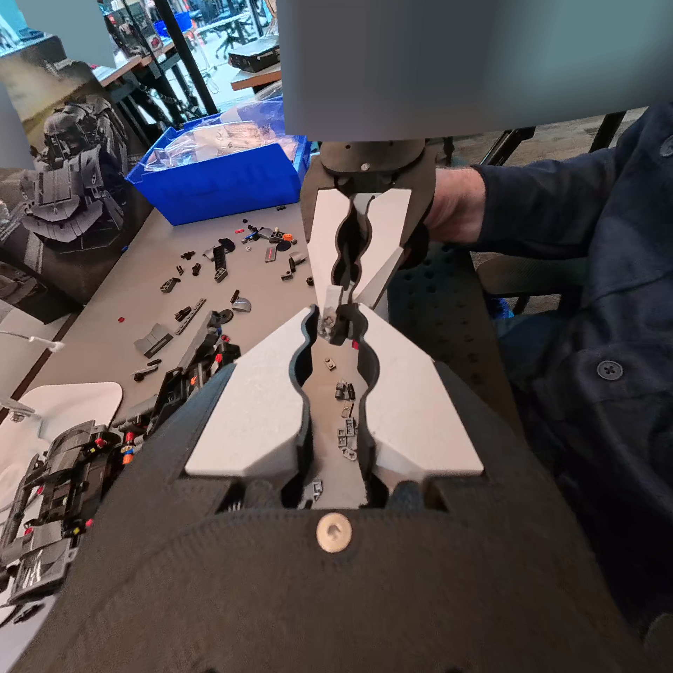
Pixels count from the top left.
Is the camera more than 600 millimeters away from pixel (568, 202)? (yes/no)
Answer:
No.
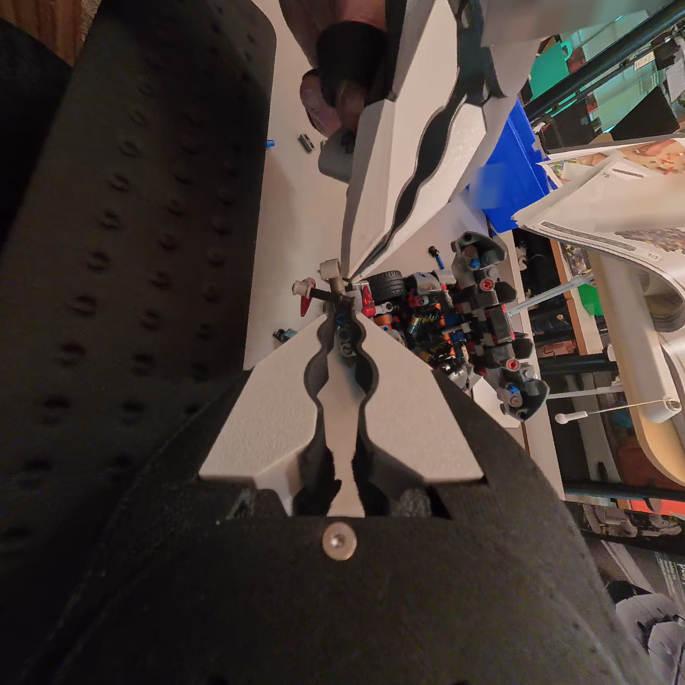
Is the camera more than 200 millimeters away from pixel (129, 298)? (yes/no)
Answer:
No.
